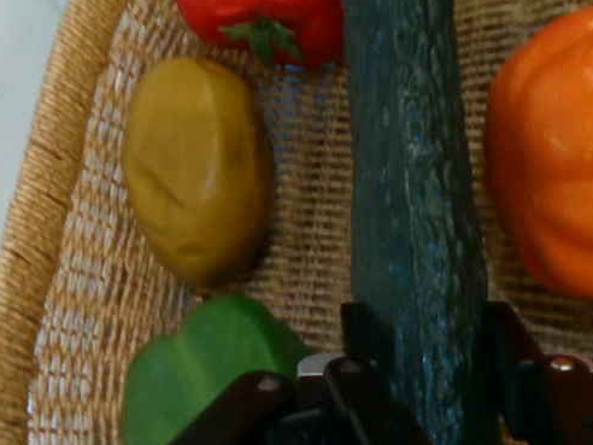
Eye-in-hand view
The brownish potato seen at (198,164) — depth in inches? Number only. 10.4
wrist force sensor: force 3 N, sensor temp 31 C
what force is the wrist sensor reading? 3 N
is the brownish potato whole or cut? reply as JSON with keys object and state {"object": "potato", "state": "whole"}
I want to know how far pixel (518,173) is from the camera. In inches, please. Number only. 8.1
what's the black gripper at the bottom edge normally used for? It's used to grasp and pick up objects.
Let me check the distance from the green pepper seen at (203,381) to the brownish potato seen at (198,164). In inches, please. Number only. 3.1
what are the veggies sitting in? a woven wicker basket
